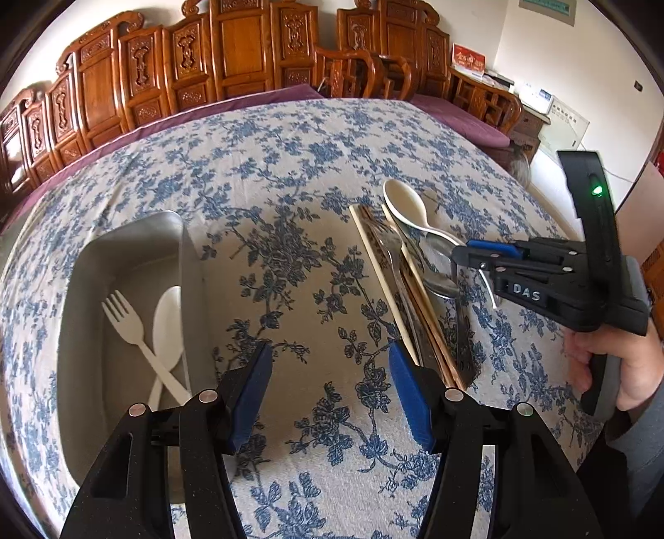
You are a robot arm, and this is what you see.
Measured from the camera, the closer of pixel x=174, y=210 and pixel x=220, y=277 is pixel x=220, y=277.
Along the camera's viewing axis, pixel x=480, y=308 is 0.208 metres out.
Measured from the camera, pixel x=137, y=259 is 0.192 metres away.
Looking at pixel x=325, y=406 and pixel x=308, y=129, what sits nearer the lens is pixel x=325, y=406.
Pixel x=359, y=182 sits 0.297 metres from the camera.
